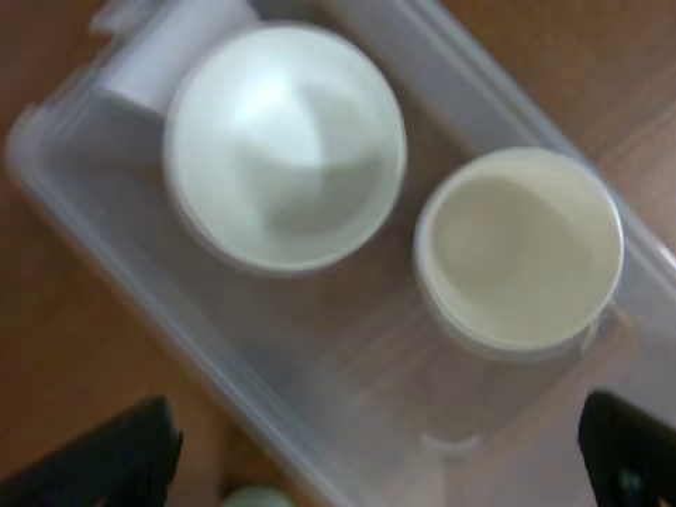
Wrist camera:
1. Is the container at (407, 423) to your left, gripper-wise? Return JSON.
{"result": false}
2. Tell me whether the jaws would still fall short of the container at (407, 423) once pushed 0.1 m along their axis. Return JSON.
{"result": true}
